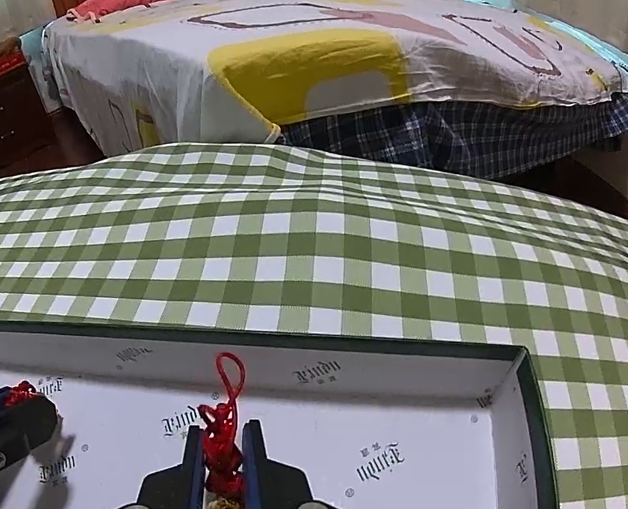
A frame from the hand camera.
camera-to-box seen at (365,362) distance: 14 centimetres.
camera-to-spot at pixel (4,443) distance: 8 centimetres.
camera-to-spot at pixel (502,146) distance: 62 centimetres.
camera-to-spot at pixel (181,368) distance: 14 centimetres.
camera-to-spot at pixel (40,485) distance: 11 centimetres.
